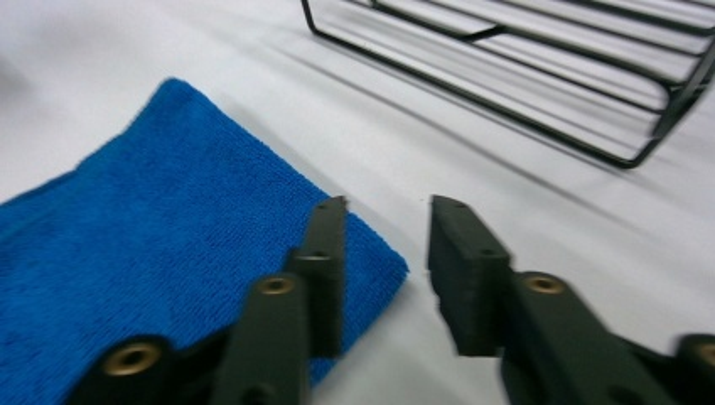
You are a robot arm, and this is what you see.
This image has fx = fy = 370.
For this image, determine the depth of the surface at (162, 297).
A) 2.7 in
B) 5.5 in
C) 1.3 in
B) 5.5 in
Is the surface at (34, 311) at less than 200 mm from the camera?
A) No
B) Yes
B) Yes
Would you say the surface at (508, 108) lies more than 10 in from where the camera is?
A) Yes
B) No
B) No
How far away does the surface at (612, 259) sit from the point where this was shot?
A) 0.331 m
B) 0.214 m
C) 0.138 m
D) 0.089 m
C) 0.138 m
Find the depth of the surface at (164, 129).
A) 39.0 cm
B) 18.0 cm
B) 18.0 cm
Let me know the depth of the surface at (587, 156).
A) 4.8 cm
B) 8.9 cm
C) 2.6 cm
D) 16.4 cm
D) 16.4 cm
